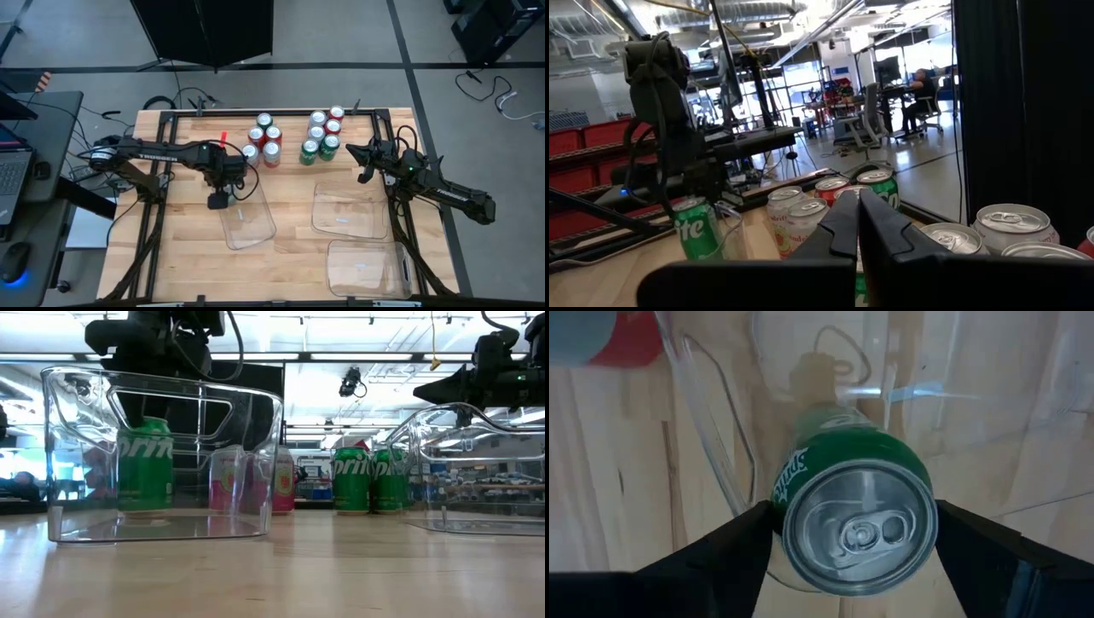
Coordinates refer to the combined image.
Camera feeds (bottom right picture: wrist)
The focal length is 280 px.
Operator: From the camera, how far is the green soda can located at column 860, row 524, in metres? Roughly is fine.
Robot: 0.10 metres
